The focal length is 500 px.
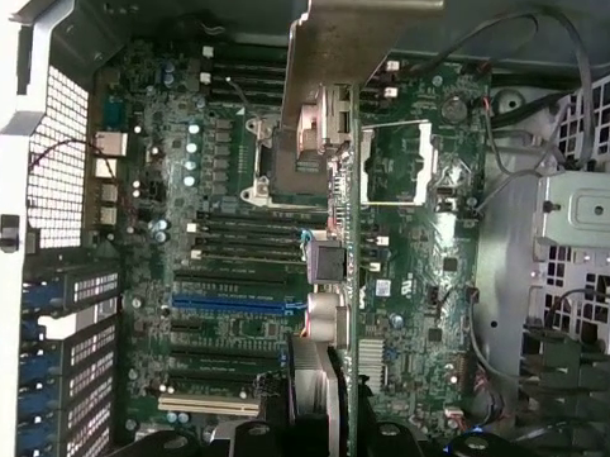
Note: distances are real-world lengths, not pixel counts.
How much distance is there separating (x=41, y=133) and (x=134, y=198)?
114 millimetres

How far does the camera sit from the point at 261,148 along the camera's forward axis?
15.66 inches

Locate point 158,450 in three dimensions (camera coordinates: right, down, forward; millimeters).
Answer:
(-29, 44, 96)

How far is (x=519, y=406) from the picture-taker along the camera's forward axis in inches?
14.26

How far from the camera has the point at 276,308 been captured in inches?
15.47

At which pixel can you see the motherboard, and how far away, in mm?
[222, 358], 395 mm

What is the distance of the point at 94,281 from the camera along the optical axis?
0.332m

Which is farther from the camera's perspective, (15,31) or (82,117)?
(82,117)

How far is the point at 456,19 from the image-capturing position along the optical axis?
0.335m

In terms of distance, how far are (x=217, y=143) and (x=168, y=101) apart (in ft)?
0.167

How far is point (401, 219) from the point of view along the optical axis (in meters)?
0.405

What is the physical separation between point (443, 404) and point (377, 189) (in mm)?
184

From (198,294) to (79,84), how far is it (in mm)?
176

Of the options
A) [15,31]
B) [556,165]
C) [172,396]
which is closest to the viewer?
[15,31]

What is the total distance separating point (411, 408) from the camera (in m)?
0.404

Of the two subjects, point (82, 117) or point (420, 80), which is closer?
point (82, 117)

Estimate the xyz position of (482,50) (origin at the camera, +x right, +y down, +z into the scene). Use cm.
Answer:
(13.3, -13.4, 38.3)

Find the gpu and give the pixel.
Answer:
(325, 262)

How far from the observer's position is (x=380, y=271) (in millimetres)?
403
